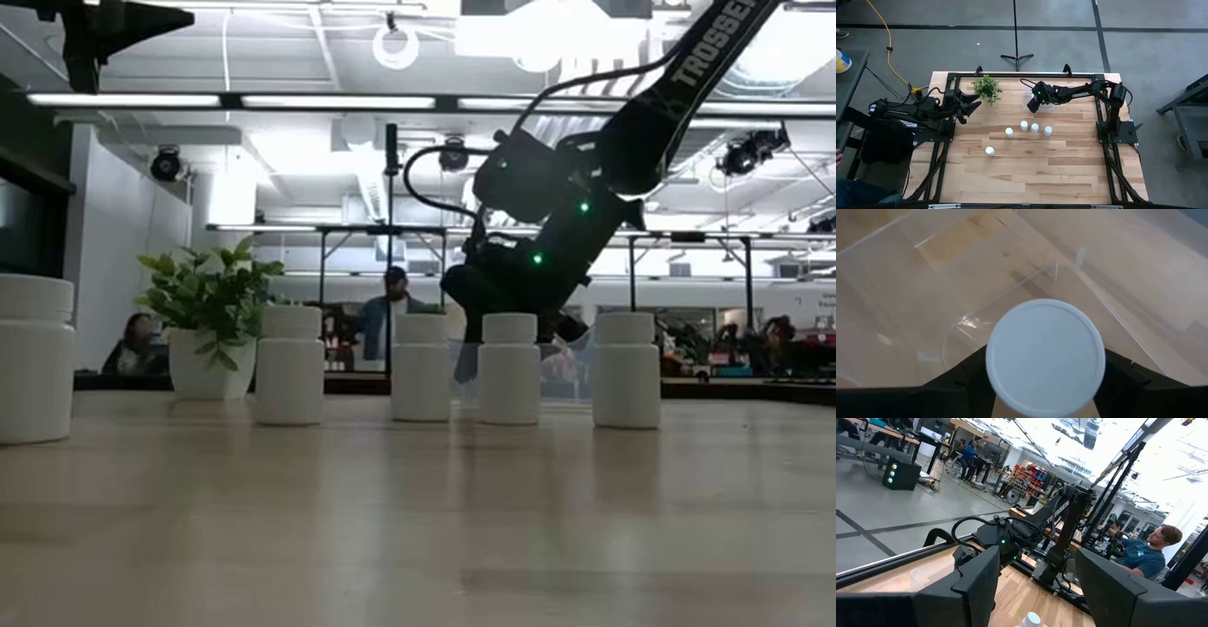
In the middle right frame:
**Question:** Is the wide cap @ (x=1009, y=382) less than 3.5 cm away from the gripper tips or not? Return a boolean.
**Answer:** False

